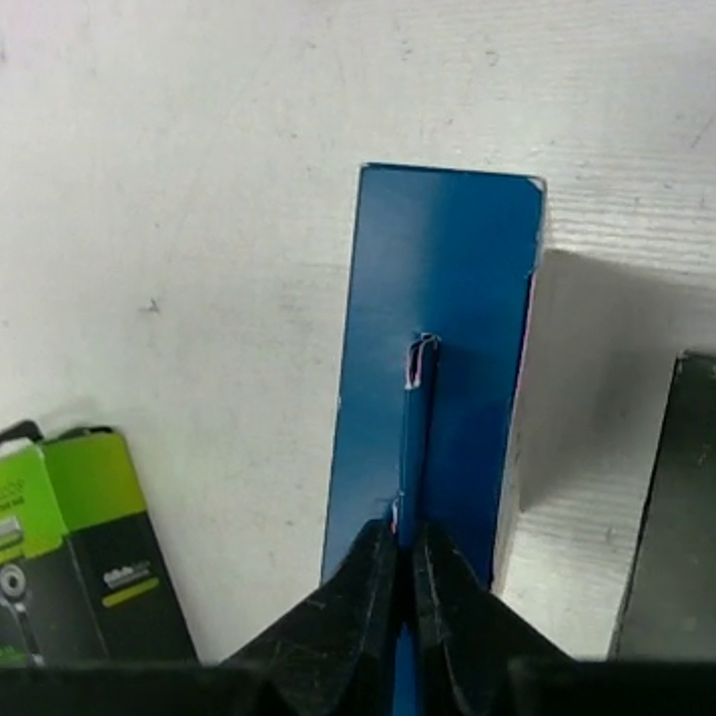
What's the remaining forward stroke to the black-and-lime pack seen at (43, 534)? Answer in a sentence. Moving straight along its axis, the tool tip reaches the level of the black-and-lime pack seen at (43, 534) after 124mm.
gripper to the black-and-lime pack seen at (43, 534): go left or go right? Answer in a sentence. Relative to the end effector, the black-and-lime pack seen at (43, 534) falls on the left.
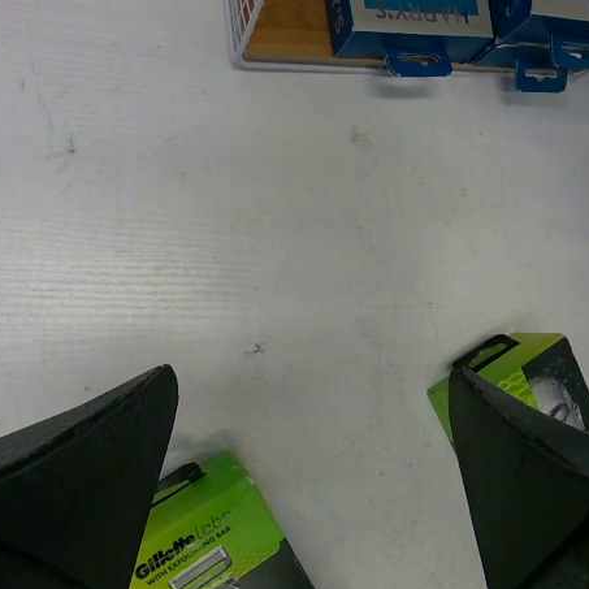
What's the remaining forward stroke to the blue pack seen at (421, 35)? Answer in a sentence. Moving straight along its axis, the tool tip reaches the level of the blue pack seen at (421, 35) after 279mm.
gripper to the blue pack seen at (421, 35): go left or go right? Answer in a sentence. Relative to the end effector, the blue pack seen at (421, 35) falls on the right.
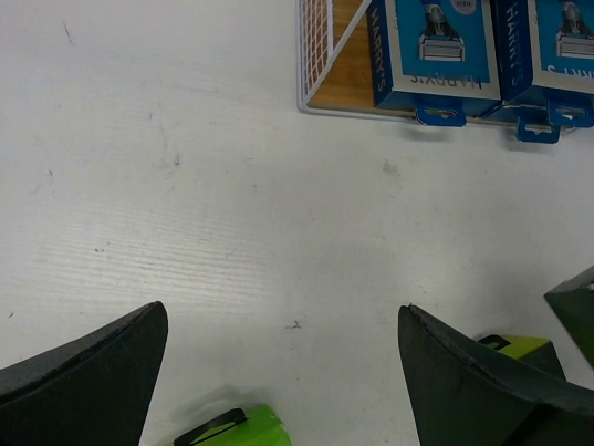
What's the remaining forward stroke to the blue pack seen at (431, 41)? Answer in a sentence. Moving straight along its axis, the tool tip reaches the level of the blue pack seen at (431, 41) after 308mm.
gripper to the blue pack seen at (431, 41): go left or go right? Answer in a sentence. Relative to the end effector, the blue pack seen at (431, 41) falls on the right.
